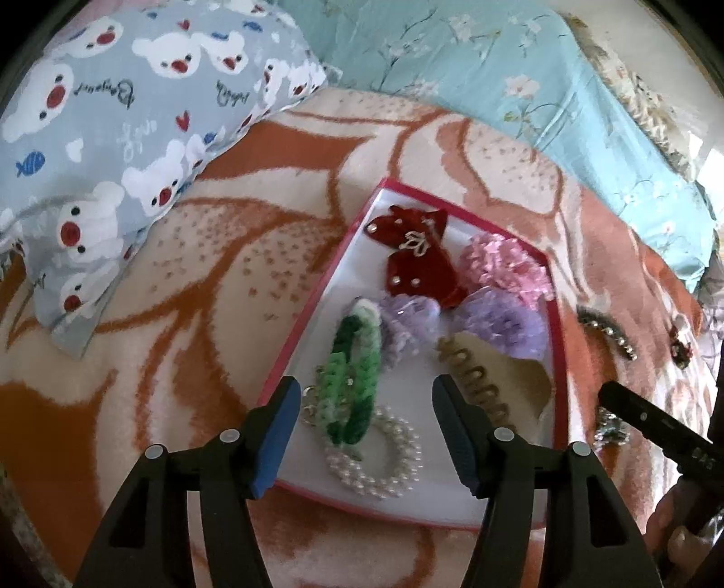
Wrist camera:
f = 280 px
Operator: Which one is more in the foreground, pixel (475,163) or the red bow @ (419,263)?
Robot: red bow @ (419,263)
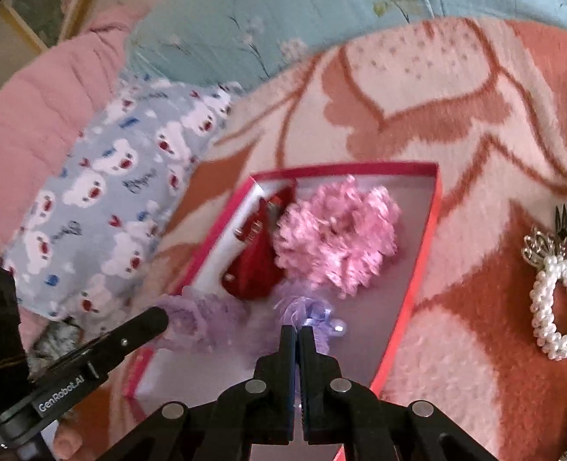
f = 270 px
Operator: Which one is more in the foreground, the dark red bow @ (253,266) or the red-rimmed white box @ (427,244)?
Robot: red-rimmed white box
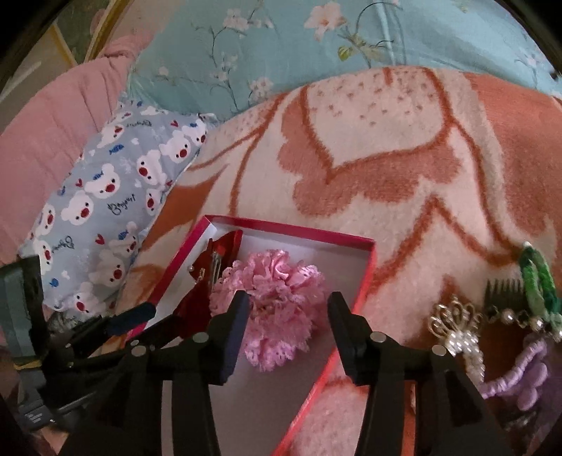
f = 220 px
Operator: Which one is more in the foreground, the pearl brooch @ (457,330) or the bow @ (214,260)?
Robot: pearl brooch
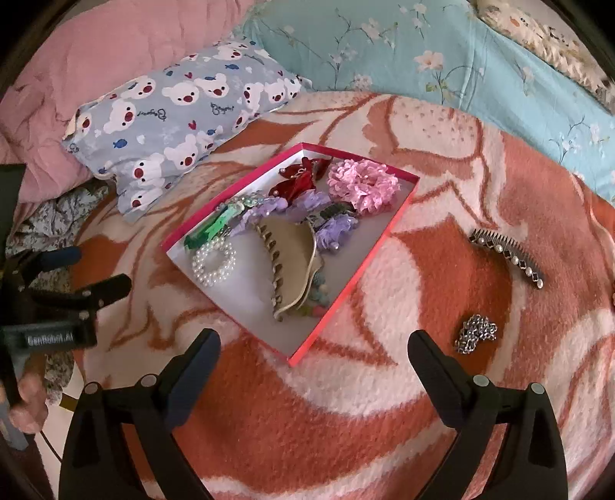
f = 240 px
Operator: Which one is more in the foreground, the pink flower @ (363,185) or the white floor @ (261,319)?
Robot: white floor
